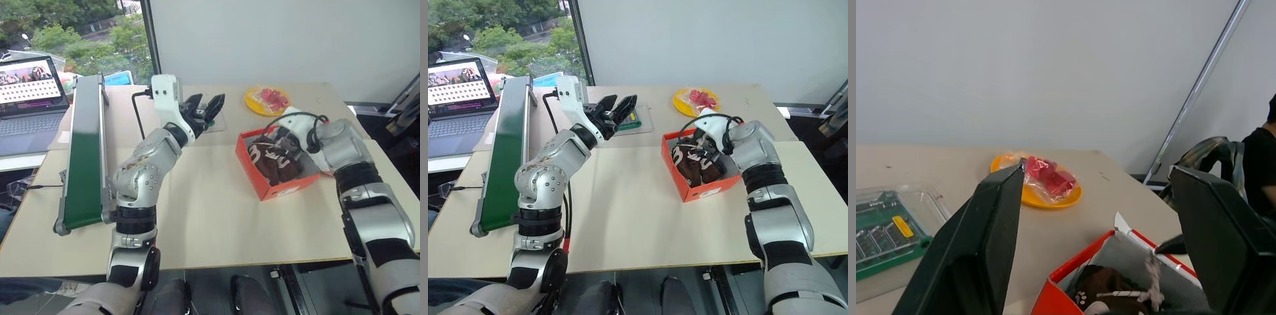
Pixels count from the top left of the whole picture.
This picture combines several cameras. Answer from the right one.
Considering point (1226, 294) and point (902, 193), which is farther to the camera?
point (902, 193)

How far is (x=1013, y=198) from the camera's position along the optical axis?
0.288 ft

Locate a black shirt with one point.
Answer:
[1270, 169]

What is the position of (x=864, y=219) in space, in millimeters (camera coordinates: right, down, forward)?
(-237, 72, 337)

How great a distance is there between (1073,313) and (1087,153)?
0.598 meters

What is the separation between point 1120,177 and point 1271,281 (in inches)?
28.63

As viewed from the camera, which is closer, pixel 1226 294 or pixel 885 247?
pixel 1226 294

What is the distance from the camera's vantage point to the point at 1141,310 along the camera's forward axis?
0.277m

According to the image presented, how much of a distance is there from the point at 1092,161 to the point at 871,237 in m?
0.566

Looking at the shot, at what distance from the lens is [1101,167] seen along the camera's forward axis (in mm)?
788

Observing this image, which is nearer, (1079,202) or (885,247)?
(885,247)

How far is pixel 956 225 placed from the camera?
0.217ft

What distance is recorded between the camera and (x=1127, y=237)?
356 millimetres

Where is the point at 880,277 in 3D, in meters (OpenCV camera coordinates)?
(-0.196, 0.127, 0.300)

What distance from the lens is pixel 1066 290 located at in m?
0.316

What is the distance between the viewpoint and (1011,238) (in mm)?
81

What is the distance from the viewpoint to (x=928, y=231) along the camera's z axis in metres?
0.365

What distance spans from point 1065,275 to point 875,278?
0.650ft
